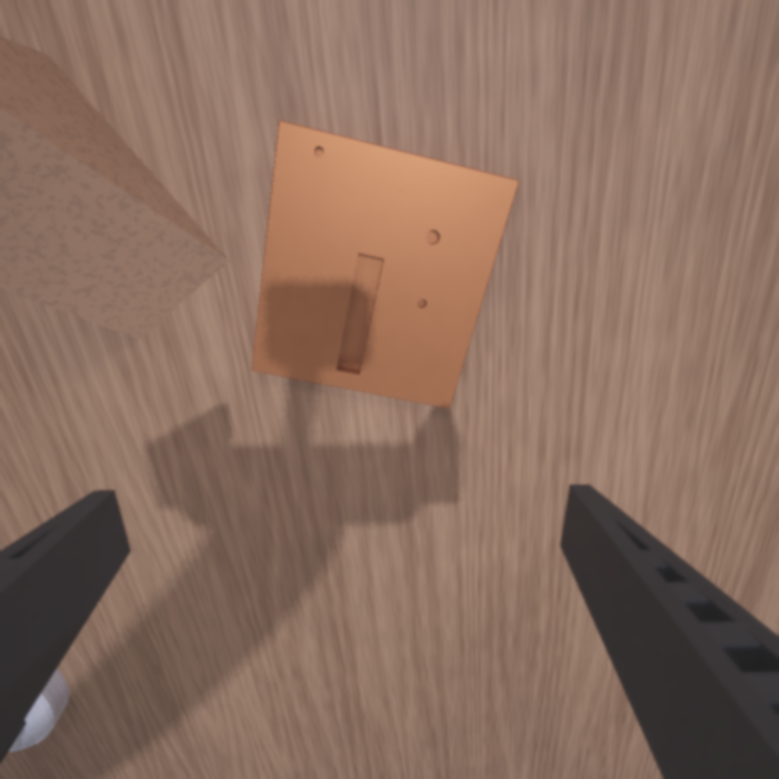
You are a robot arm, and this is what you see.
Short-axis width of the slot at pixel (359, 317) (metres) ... 0.012 m
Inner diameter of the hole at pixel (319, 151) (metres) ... 0.004 m
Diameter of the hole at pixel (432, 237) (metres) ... 0.006 m
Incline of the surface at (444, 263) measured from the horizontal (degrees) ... 0°
